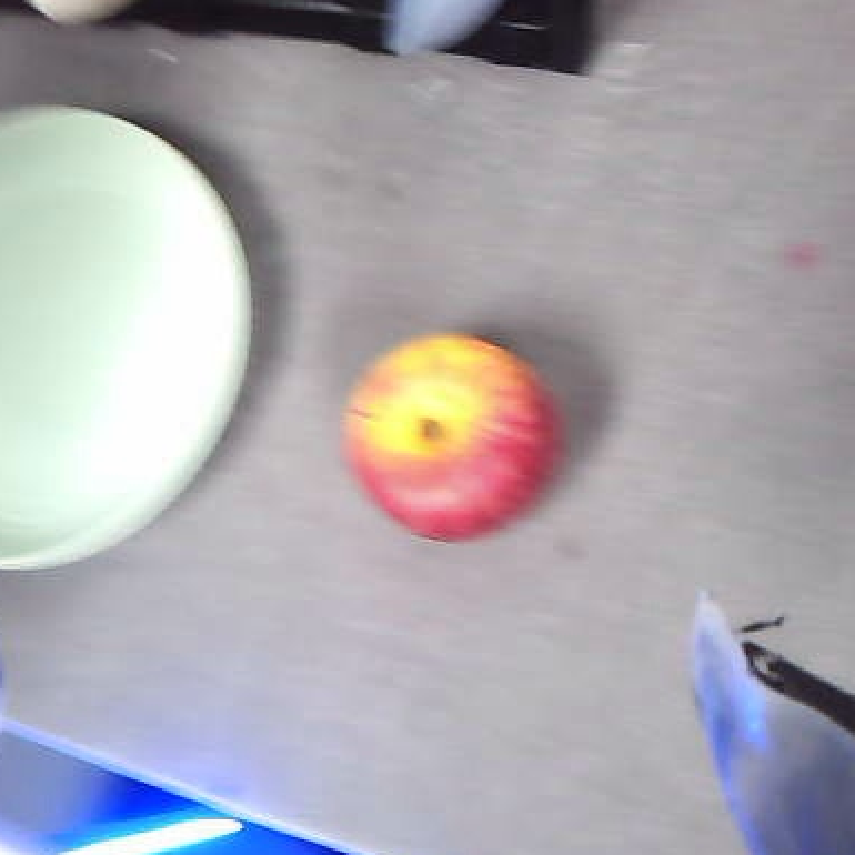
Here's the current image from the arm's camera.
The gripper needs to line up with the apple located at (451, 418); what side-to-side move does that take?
right 1.2 in

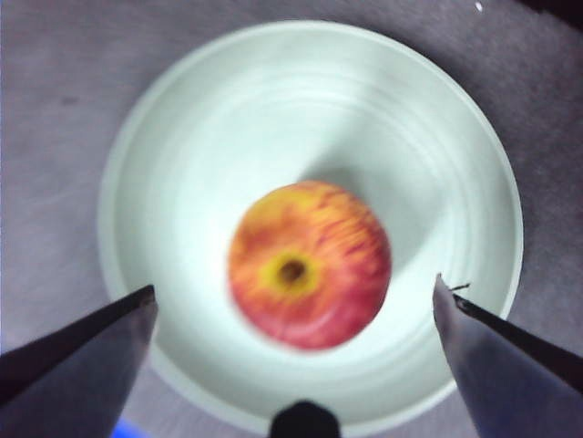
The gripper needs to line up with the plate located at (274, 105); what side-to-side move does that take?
left 0.5 in

